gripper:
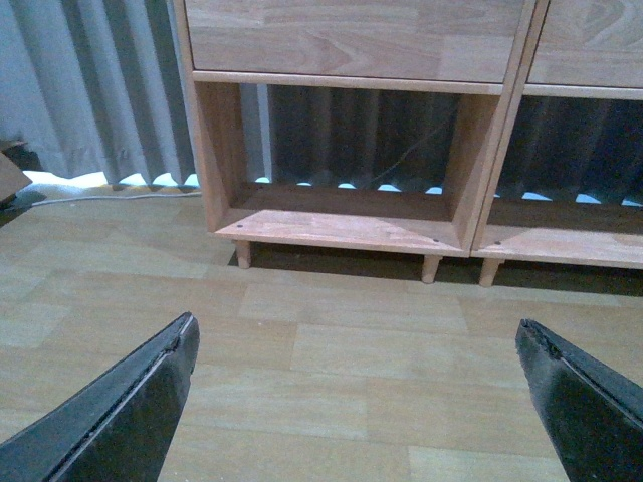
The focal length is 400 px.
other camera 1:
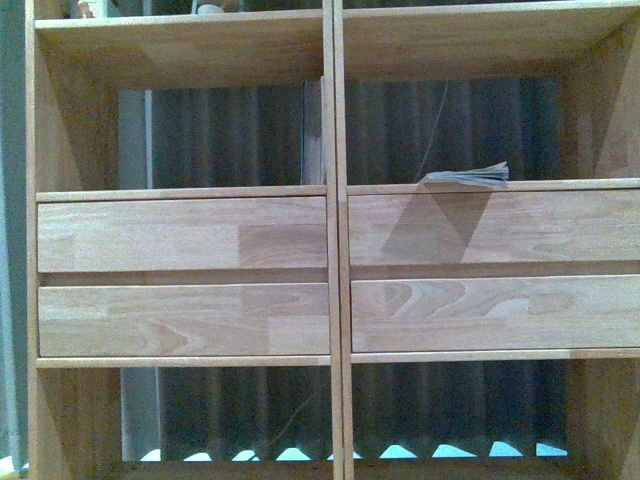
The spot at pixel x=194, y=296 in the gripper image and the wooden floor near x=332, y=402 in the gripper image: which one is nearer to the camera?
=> the wooden floor near x=332, y=402 in the gripper image
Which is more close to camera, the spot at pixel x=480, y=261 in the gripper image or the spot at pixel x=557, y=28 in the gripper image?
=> the spot at pixel x=557, y=28 in the gripper image
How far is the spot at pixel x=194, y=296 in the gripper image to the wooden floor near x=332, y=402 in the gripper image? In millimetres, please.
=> about 400 mm
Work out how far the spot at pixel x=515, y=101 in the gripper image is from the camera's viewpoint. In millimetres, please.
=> about 703 mm
